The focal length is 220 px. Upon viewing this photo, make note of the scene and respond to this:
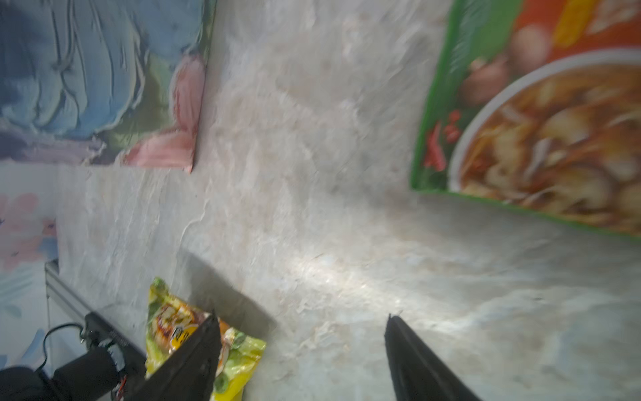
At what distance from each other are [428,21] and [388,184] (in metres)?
0.09

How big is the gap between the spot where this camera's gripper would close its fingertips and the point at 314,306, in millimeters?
96

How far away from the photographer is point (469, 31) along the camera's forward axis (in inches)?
4.45

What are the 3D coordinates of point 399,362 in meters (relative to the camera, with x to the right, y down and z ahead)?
(0.037, 0.058, 0.086)

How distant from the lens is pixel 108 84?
0.424 ft

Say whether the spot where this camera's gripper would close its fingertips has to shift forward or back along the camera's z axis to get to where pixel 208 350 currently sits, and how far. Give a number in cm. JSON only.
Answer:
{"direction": "back", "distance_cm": 2.1}

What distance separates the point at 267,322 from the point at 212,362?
0.14 meters

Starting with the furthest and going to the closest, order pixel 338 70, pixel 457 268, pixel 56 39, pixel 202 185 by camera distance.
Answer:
pixel 202 185, pixel 338 70, pixel 457 268, pixel 56 39

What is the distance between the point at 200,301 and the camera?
251 millimetres

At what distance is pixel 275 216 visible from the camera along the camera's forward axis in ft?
0.63

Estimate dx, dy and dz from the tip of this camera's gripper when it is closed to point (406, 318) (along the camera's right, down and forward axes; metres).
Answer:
(0.071, 0.024, 0.058)

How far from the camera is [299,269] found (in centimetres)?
18.7

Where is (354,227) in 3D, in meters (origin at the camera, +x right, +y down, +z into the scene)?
(0.036, 0.018, 0.163)

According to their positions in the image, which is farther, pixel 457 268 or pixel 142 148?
pixel 142 148

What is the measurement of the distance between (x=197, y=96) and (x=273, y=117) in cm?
7.9

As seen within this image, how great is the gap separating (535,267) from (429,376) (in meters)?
0.10

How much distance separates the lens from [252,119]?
19.4cm

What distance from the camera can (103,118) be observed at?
0.450 feet

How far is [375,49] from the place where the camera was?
0.476ft

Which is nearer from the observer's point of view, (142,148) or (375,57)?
(375,57)

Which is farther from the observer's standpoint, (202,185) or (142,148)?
(202,185)

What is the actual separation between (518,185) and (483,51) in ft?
0.21

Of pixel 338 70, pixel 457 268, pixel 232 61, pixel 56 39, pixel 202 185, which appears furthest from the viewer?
pixel 202 185

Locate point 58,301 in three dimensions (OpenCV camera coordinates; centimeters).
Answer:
(-51.4, 19.7, 47.1)

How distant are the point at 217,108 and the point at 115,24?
91 millimetres

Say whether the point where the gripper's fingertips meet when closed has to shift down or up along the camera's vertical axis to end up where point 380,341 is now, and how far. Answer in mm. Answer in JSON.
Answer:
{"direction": "down", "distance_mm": 44}

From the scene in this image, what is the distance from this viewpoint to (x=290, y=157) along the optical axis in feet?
0.59
